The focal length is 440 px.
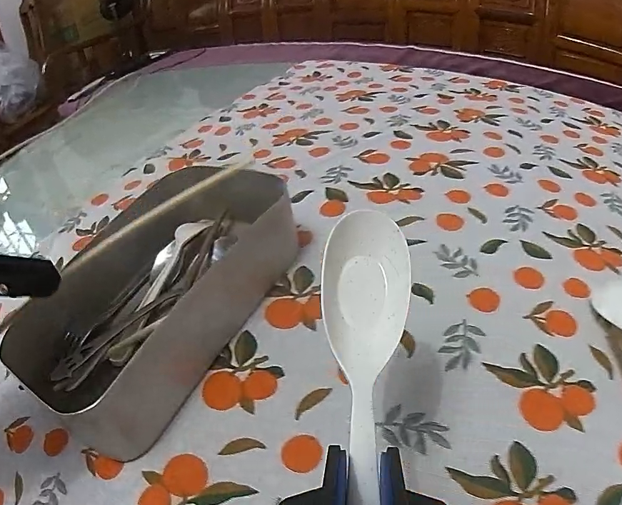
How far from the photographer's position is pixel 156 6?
1.734m

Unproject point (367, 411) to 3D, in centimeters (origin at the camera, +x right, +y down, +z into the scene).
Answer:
(1.7, 4.9, 13.0)

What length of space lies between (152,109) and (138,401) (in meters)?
0.640

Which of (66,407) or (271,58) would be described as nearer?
(66,407)

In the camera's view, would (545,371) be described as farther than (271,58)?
No

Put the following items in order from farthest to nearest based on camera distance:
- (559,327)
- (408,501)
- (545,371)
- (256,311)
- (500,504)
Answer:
(256,311), (559,327), (545,371), (500,504), (408,501)

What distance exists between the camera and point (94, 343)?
271mm

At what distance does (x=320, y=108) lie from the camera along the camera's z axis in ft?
1.809

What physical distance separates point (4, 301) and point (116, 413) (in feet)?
0.900

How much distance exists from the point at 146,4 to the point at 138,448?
6.994 ft

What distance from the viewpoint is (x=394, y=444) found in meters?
0.199

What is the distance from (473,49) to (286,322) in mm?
1173

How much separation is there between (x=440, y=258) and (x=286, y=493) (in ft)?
0.615

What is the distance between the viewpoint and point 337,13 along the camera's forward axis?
4.348 ft

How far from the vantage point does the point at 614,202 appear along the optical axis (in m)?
0.331

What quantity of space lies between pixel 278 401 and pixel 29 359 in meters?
0.179

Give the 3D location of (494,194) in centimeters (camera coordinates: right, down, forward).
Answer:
(15.3, -5.5, 35.2)

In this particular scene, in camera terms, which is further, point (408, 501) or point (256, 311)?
point (256, 311)

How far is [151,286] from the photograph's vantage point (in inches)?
12.10

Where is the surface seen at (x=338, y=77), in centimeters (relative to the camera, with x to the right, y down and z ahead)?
(3.6, -27.6, 65.0)

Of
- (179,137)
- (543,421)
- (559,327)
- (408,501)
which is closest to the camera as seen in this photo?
(408,501)

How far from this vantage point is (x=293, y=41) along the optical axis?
57.60 inches

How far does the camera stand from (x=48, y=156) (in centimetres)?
69.0
